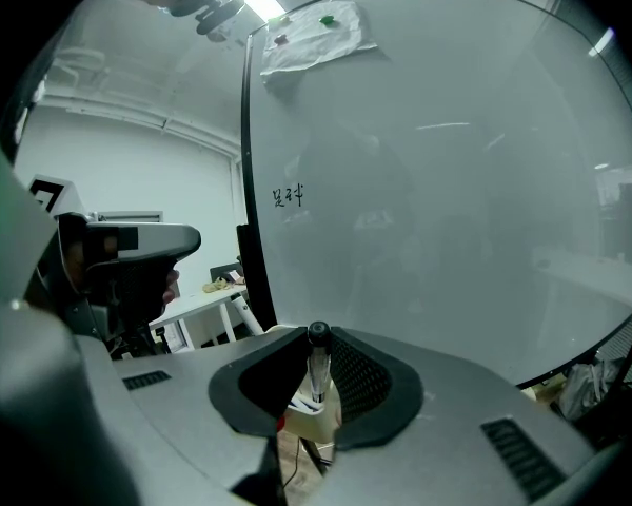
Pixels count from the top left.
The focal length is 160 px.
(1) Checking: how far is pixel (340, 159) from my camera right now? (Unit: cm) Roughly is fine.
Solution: 17
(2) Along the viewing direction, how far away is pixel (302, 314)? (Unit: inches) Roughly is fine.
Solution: 9
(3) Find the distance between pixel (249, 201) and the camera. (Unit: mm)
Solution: 232
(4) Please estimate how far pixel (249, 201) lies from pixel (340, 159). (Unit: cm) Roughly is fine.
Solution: 15
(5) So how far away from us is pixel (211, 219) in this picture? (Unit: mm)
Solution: 2072
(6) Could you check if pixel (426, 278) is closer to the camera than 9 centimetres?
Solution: No.
